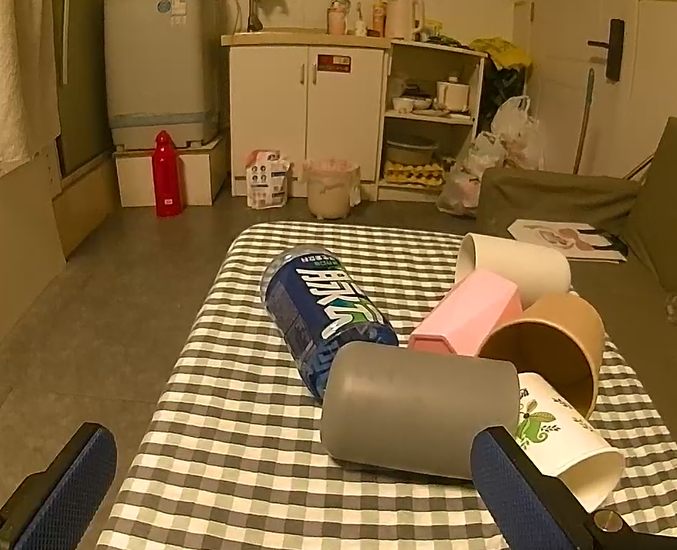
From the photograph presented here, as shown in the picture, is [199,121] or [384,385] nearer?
[384,385]

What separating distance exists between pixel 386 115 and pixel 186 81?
3.059 ft

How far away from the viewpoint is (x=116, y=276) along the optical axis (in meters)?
1.38

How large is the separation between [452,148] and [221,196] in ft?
4.05

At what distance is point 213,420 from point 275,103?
1.85 metres

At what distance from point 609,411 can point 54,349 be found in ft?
4.10

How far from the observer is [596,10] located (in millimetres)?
1345

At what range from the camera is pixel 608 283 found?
36.35 inches

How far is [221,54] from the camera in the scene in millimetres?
1849

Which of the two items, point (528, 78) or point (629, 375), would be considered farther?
point (528, 78)

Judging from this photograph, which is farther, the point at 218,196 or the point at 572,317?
the point at 218,196

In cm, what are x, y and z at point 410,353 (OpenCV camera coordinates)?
(4.0, 4.2, 23.1)

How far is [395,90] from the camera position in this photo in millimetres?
2062

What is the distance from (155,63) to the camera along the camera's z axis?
5.321 ft

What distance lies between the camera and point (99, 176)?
1.72 m

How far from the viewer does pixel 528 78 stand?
2.01 m

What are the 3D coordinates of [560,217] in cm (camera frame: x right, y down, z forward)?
(67.2, -18.1, 118.9)
